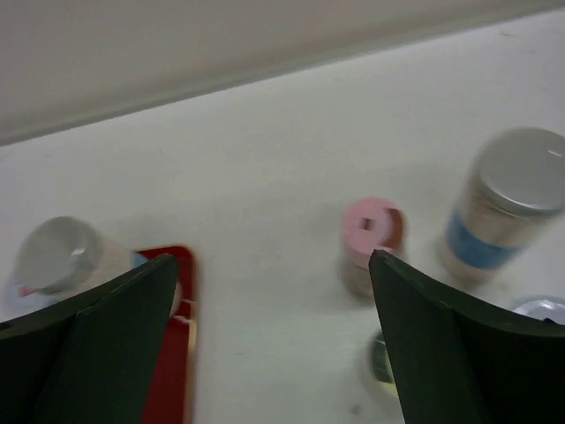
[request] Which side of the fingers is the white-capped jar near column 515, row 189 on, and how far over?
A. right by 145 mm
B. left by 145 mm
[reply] A
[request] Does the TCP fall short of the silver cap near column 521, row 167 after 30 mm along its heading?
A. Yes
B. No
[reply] A
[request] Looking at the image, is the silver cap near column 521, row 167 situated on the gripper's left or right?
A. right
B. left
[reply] A
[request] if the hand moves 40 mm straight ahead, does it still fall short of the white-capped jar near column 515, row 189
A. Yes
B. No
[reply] A
